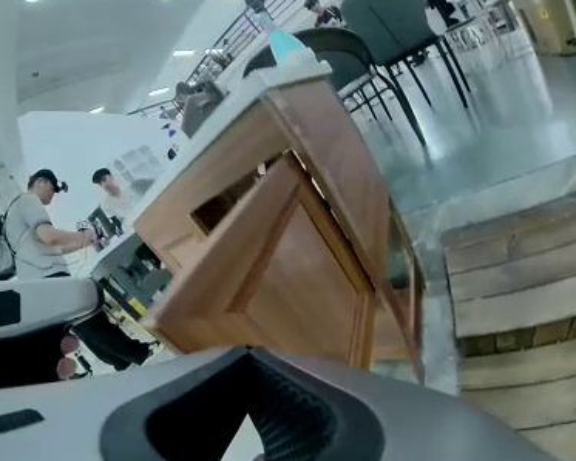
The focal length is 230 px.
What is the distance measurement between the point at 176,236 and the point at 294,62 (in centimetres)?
46.7

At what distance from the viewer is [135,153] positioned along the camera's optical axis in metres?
3.736

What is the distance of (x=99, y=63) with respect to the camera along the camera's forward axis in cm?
450.4

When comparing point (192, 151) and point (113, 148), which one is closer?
point (192, 151)

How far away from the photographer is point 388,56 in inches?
43.54

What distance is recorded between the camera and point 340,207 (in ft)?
1.071

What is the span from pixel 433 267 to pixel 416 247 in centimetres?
10.3

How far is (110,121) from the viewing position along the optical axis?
11.409 feet

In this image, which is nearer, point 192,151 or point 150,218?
point 192,151

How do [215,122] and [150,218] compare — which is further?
[150,218]

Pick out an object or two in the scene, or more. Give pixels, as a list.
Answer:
- open door [304, 258]

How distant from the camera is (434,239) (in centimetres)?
71.8

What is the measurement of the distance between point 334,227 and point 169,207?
362mm

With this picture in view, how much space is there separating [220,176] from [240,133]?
90mm

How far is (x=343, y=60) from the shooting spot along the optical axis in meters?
0.718

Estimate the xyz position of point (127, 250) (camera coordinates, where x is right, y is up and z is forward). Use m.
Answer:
(-0.890, -0.109, 1.114)

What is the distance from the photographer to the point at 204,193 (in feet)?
1.334

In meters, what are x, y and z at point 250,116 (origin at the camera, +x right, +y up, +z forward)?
(-0.046, 0.151, 0.287)
